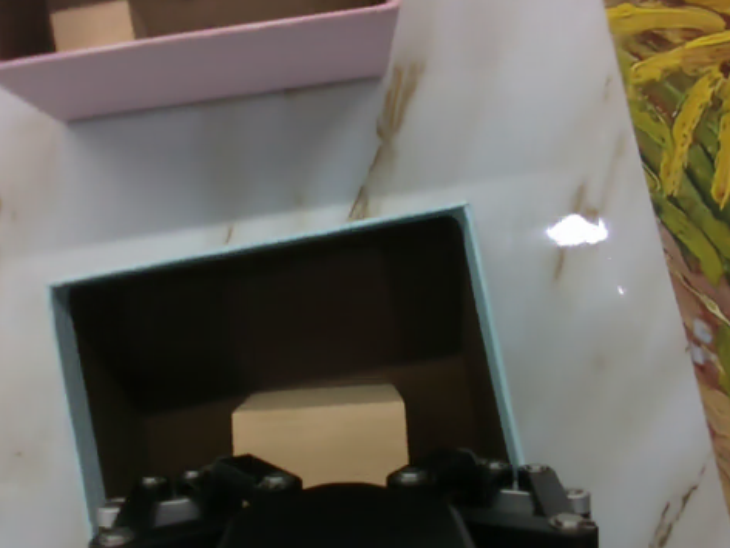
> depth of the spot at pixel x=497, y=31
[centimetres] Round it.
The camera is 31 centimetres from the spot at pixel x=497, y=31.
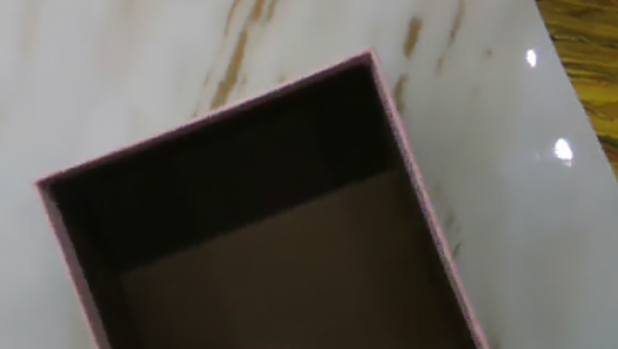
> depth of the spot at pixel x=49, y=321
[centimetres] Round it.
The camera is 36 centimetres from the spot at pixel x=49, y=321.
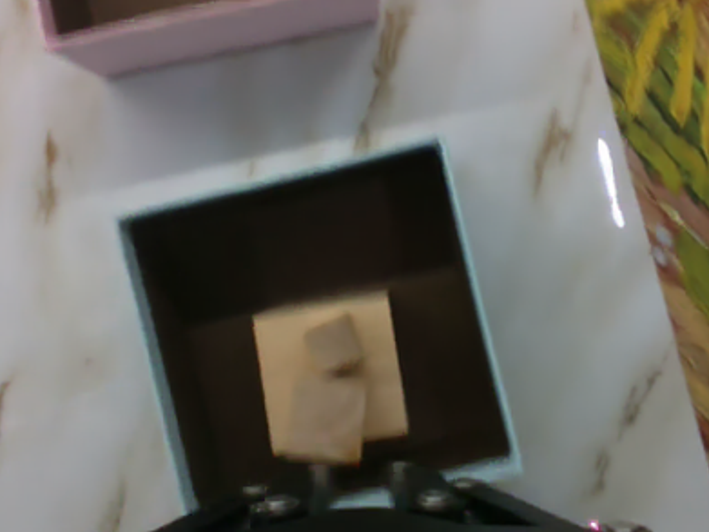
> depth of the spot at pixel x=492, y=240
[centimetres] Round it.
The camera is 41 centimetres from the spot at pixel x=492, y=240.
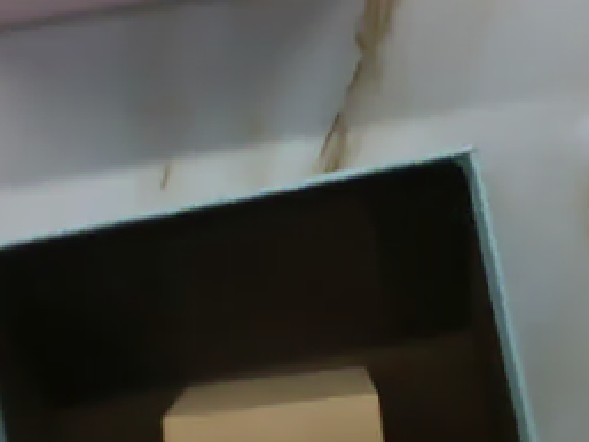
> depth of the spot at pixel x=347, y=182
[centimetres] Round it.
The camera is 30 centimetres from the spot at pixel x=347, y=182.
